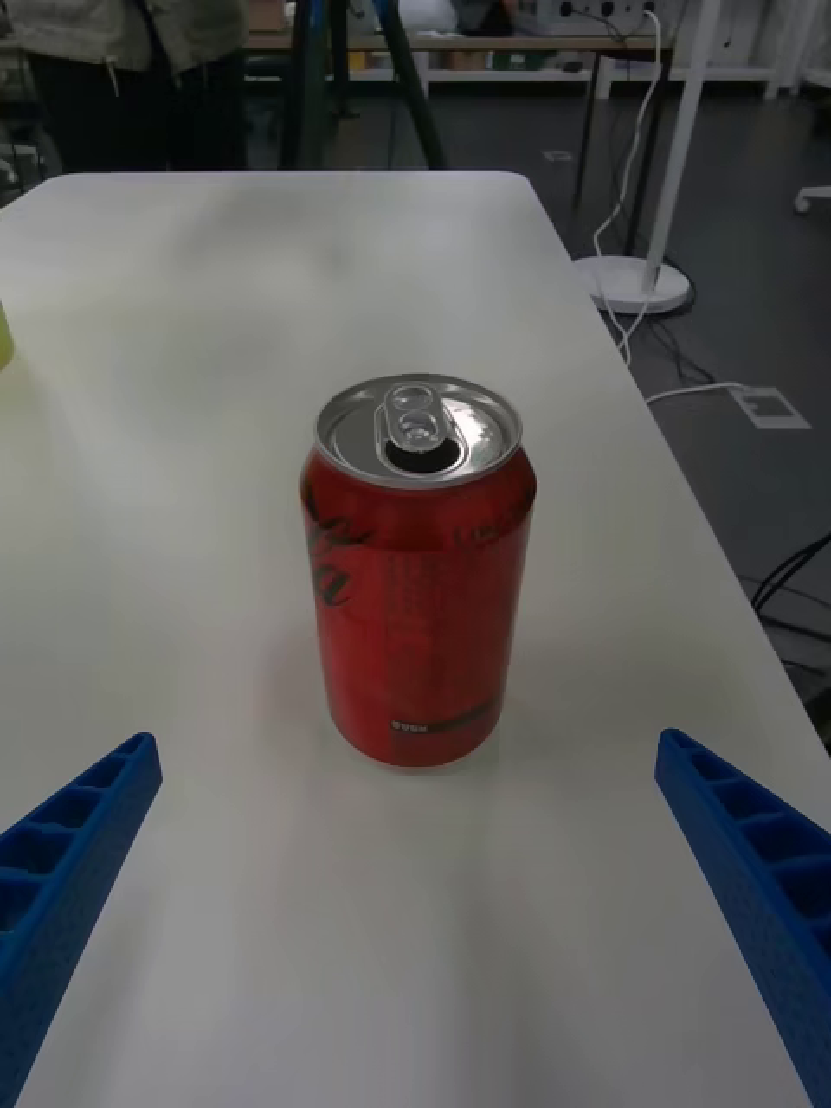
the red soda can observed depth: 163 millimeters
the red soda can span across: 59 millimeters
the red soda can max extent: 128 millimeters
